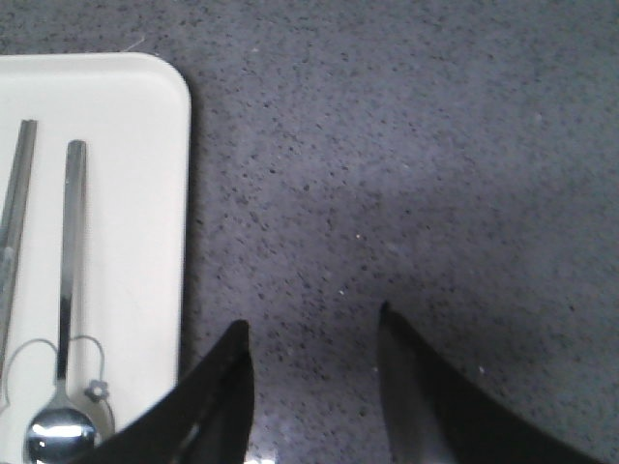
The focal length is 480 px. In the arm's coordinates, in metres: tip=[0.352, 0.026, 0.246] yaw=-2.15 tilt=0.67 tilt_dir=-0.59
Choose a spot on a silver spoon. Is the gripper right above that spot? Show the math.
Silver spoon: pixel (61, 432)
Going straight down, the gripper lands at: (315, 363)
Gap right in the image ~ -0.120 m
Gap up in the image ~ -0.030 m
Image right, in the arm's axes = (cos(yaw), sin(yaw)) = (cos(-2.15), sin(-2.15)) = (-0.547, -0.837)
Image up, in the arm's axes = (-sin(yaw), cos(yaw)) = (0.837, -0.547)
Move = gap right * image right + gap up * image up = -0.120 * (-0.547, -0.837) + (-0.030) * (0.837, -0.547) = (0.041, 0.117) m
Goal = tip + move = (0.352, 0.026) + (0.041, 0.117) = (0.393, 0.143) m
Length of the move = sqrt(0.041**2 + 0.117**2) = 0.124 m
Lined up (within 0.02 m)? 0.124 >= 0.02, so no
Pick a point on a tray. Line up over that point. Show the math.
Tray: pixel (121, 101)
Going straight down, the gripper lands at: (315, 363)
Gap right in the image ~ -0.110 m
Gap up in the image ~ 0.146 m
Image right, in the arm's axes = (cos(yaw), sin(yaw)) = (cos(-2.15), sin(-2.15)) = (-0.547, -0.837)
Image up, in the arm's axes = (-sin(yaw), cos(yaw)) = (0.837, -0.547)
Move = gap right * image right + gap up * image up = -0.110 * (-0.547, -0.837) + 0.146 * (0.837, -0.547) = (0.182, 0.012) m
Goal = tip + move = (0.352, 0.026) + (0.182, 0.012) = (0.534, 0.038) m
Length of the move = sqrt(0.182**2 + 0.012**2) = 0.182 m
Already lined up (within 0.02 m)? 0.182 >= 0.02, so no
